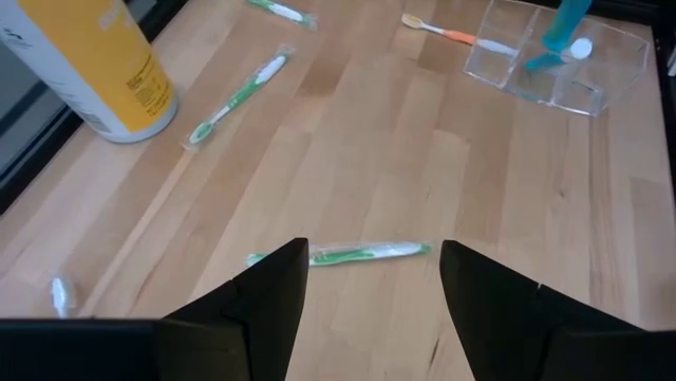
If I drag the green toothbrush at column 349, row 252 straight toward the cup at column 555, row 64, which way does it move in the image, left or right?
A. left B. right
B. right
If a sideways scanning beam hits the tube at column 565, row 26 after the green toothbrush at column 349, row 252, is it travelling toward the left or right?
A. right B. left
A. right
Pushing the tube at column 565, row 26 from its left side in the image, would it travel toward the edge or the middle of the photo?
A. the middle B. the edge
B. the edge
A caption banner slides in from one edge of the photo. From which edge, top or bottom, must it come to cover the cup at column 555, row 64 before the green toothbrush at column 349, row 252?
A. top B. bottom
A. top
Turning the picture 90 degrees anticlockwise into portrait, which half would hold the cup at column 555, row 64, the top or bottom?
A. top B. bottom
A. top
